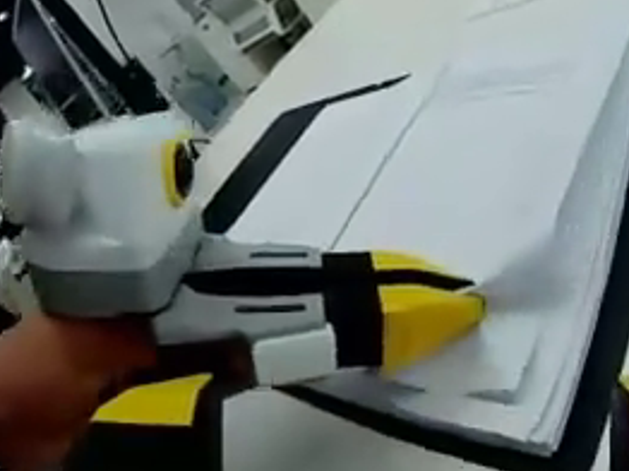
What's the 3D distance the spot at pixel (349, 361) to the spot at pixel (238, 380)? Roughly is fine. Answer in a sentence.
The estimated distance from the spot at pixel (238, 380) to the spot at pixel (349, 361) is 43 mm.
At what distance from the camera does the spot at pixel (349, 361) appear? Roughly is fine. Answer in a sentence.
From the viewpoint of this photo, the spot at pixel (349, 361) is 193 mm away.
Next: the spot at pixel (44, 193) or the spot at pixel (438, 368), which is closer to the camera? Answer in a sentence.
Between the spot at pixel (44, 193) and the spot at pixel (438, 368), the lens is nearest to the spot at pixel (44, 193).
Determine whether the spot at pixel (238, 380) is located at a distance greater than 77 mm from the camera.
Yep
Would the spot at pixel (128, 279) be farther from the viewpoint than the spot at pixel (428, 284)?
Nope
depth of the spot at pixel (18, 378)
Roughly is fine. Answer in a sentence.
In camera coordinates, the spot at pixel (18, 378) has a depth of 190 mm.
